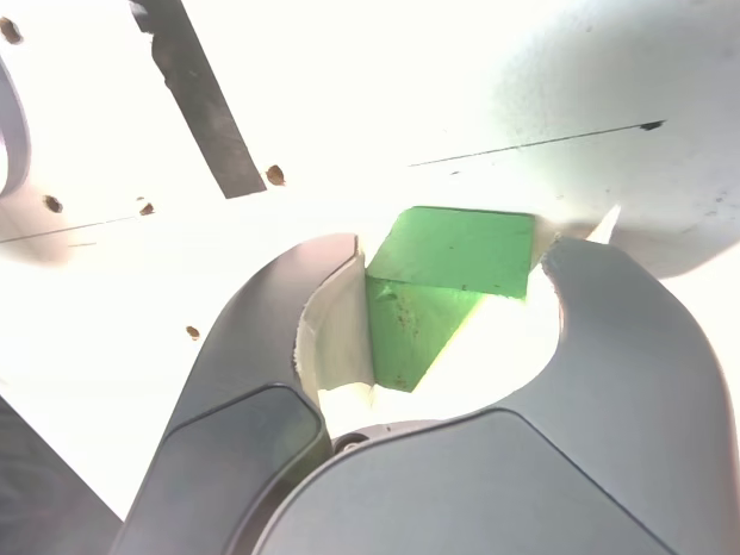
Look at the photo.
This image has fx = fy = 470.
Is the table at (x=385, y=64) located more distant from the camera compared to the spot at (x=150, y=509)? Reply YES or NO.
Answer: YES.
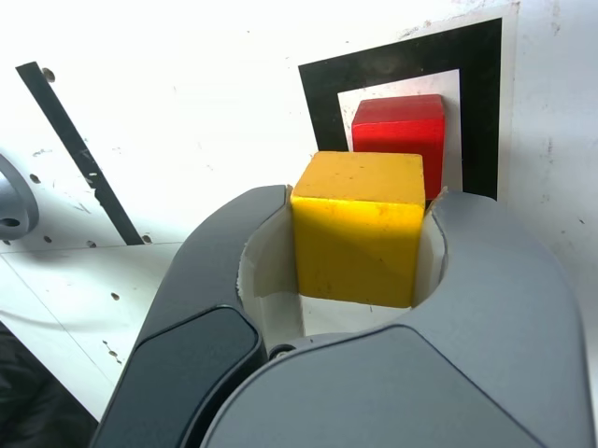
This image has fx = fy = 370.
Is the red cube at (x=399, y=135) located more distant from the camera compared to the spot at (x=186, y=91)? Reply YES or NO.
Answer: NO.
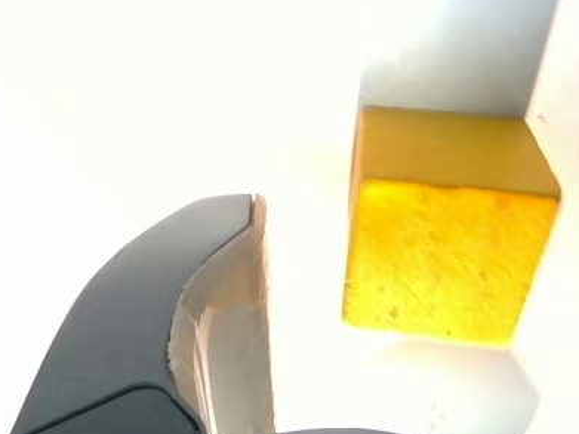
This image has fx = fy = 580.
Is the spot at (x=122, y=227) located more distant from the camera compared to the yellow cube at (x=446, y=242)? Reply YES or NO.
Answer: YES.
